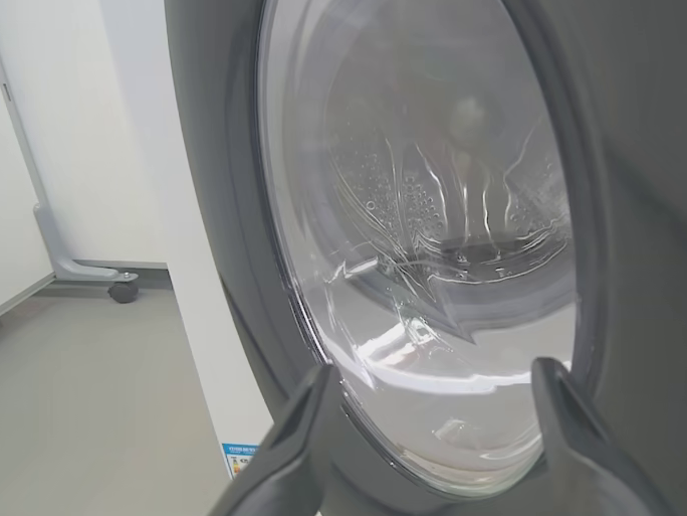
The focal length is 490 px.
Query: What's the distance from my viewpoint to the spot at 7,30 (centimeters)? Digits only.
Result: 101.6
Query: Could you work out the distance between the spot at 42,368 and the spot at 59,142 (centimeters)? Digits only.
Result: 44.5
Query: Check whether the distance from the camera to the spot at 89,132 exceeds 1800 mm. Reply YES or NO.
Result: NO
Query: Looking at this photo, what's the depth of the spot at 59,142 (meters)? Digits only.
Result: 1.087
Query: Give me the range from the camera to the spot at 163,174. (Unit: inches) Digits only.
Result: 18.2
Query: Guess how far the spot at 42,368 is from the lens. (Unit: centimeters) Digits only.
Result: 101.3
